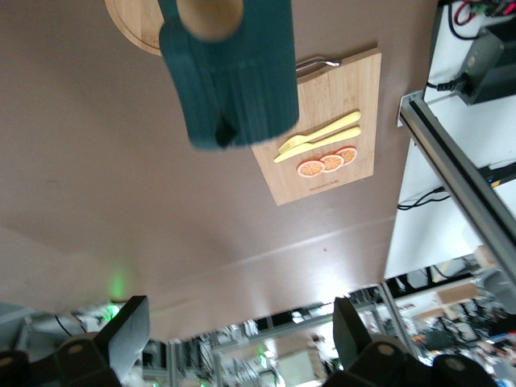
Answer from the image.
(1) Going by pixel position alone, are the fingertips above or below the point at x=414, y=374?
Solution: above
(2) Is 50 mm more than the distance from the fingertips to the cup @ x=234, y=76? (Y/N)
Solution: N
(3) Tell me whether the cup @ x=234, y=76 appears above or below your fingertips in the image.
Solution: above
